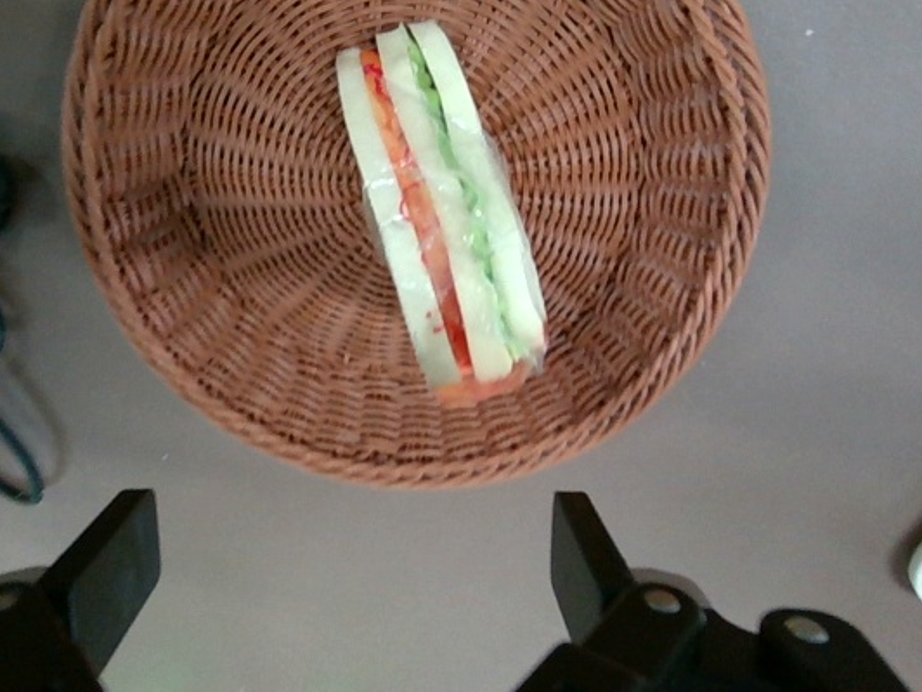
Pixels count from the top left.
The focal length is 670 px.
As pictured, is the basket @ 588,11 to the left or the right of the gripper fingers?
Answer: right
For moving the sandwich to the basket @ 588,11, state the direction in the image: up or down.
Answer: up
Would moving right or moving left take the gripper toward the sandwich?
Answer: right
